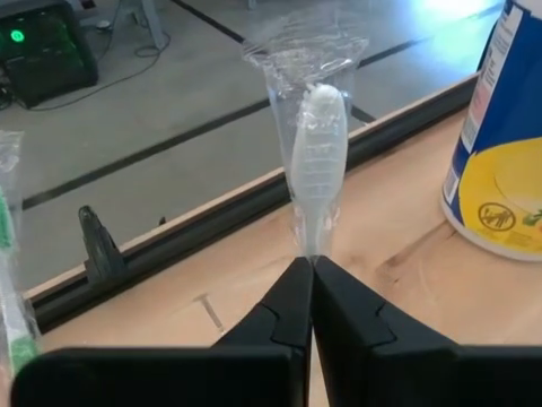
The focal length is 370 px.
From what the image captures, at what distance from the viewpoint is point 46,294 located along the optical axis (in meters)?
0.260

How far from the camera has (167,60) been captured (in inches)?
106.34

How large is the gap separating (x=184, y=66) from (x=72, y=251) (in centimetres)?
162.1

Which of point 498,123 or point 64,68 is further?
point 64,68

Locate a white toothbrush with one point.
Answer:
(314,136)

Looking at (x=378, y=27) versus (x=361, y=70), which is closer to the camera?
(x=361, y=70)

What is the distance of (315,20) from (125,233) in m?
2.278

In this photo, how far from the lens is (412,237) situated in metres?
0.287

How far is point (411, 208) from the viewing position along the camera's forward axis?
308 millimetres

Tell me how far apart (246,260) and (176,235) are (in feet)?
0.191

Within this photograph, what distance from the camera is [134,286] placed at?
0.280 meters

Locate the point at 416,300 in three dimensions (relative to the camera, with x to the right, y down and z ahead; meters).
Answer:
(0.101, 0.067, 0.250)

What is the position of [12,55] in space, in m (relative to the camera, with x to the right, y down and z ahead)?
(-1.573, -0.899, 2.257)

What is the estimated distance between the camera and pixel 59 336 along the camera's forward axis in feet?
0.842

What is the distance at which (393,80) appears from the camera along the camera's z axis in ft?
7.201

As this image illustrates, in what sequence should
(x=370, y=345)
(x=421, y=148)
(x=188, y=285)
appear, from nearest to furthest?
(x=370, y=345)
(x=188, y=285)
(x=421, y=148)

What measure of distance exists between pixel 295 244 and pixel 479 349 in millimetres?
260

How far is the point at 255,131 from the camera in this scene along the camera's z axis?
1980mm
